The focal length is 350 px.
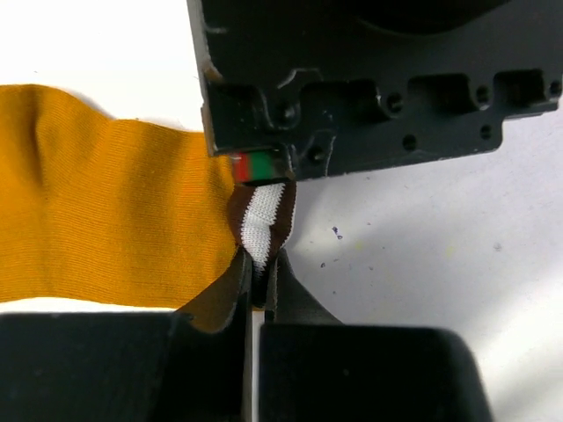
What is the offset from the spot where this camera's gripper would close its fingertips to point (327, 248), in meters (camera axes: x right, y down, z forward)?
(0.028, -0.002, 0.009)

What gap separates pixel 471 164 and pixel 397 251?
0.055 metres

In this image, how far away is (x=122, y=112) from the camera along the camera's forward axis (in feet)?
0.540

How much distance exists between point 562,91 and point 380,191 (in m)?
0.090

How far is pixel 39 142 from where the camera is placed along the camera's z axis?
155mm

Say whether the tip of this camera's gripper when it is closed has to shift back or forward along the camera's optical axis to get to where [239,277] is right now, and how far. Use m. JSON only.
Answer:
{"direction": "back", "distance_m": 0.045}

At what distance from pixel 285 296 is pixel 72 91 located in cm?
15.1

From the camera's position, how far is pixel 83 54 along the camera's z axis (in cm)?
16.8

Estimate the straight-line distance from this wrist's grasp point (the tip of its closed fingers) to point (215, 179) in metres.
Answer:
0.041

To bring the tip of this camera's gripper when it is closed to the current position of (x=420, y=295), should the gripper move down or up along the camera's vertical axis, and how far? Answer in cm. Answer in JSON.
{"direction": "down", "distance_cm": 2.0}

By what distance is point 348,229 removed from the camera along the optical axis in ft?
0.522

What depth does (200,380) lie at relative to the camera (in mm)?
48

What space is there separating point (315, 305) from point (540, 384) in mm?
138

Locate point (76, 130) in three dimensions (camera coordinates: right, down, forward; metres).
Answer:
(-0.093, -0.038, 0.157)

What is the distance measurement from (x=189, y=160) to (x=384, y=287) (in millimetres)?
106

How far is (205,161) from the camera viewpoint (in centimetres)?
15.7

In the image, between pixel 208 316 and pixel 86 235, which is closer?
pixel 208 316

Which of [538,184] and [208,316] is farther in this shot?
[538,184]

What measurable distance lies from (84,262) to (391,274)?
138mm

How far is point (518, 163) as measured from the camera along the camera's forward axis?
0.163m

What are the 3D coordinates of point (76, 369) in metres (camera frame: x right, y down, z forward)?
(-0.018, 0.014, 0.031)

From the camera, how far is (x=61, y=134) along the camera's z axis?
0.156 meters

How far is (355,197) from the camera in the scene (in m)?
0.161

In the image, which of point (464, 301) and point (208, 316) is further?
point (464, 301)

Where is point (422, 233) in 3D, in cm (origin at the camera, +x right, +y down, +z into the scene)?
(6.6, 0.9, 15.9)
